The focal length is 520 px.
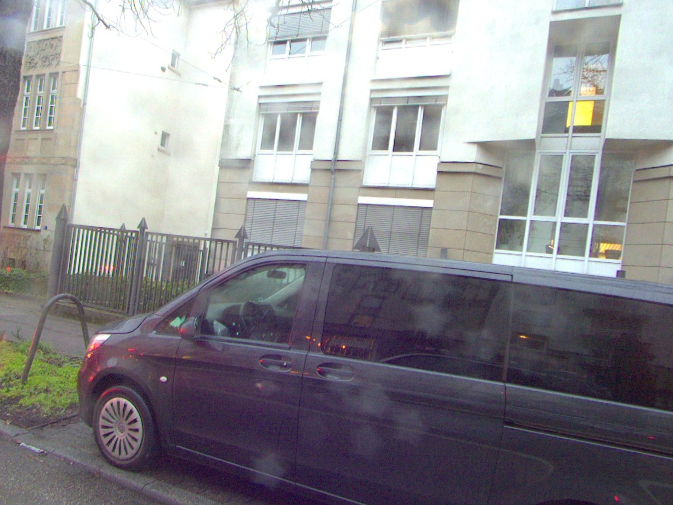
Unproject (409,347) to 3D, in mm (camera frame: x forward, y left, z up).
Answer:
(3086, -428, -541)

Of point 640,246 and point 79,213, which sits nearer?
point 640,246

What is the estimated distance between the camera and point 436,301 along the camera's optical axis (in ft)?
10.2

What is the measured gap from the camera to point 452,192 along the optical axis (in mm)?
14020

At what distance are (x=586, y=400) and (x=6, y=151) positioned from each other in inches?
275

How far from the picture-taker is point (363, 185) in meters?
15.2

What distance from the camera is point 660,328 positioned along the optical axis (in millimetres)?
2644

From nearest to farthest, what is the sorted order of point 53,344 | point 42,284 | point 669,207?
point 53,344, point 669,207, point 42,284

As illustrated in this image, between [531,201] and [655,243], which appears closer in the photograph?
[655,243]

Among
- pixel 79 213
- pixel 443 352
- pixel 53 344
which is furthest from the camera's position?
pixel 79 213

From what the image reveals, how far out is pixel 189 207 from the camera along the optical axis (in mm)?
24671

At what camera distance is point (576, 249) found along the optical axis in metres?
15.6

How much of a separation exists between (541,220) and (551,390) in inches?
466

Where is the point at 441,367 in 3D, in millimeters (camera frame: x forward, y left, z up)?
(3007, -603, -644)

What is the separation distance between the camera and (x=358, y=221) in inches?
590

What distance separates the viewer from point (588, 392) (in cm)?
271

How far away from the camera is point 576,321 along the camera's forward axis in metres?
2.85

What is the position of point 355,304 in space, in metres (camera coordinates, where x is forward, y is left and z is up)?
(3.27, -0.12, -0.32)

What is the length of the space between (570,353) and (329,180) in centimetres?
1299

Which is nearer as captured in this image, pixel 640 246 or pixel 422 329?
pixel 422 329

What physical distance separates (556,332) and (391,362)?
89 cm

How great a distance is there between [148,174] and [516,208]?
55.0 feet

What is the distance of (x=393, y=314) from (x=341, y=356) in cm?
41
